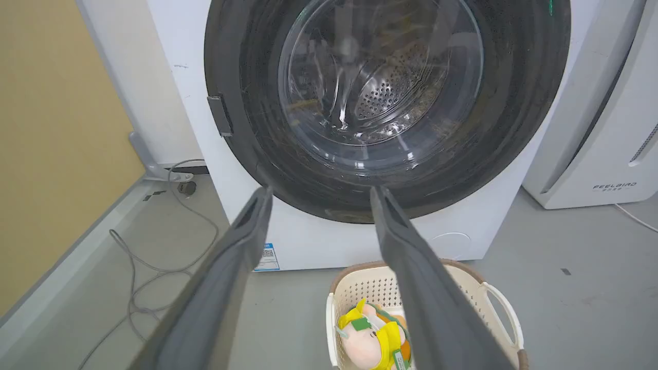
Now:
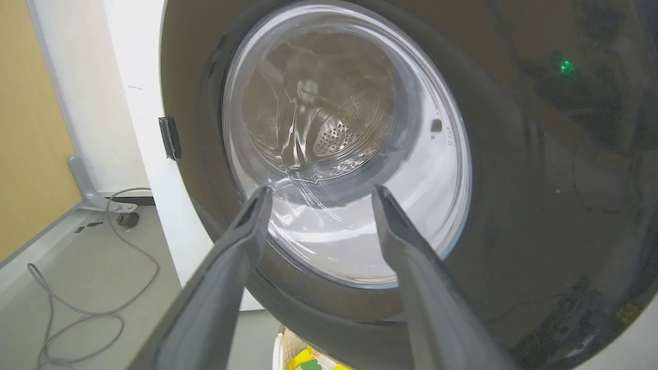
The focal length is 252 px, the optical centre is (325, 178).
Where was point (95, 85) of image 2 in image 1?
[142, 63]
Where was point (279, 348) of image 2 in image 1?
[331, 308]
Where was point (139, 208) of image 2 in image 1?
[195, 177]
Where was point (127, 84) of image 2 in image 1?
[174, 63]
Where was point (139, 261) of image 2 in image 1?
[200, 225]
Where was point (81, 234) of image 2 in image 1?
[149, 201]
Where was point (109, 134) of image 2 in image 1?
[161, 110]
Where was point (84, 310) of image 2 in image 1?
[159, 267]
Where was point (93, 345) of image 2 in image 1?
[170, 297]
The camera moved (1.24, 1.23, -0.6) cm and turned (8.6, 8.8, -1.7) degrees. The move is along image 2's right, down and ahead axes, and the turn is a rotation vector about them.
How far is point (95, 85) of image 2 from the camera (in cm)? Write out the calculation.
Same point in image 1: (142, 63)
Lens distortion: too large to triangulate
Estimated depth ~ 78.4 cm
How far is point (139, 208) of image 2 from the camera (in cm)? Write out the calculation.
Same point in image 1: (195, 177)
Lens distortion: small
Without the rotation = (195, 177) rotated by (-8.6, -8.8, 1.7) degrees = (139, 212)
Shift in y = 212 - 208 = 4 px, too small to triangulate
Estimated depth ~ 99.6 cm
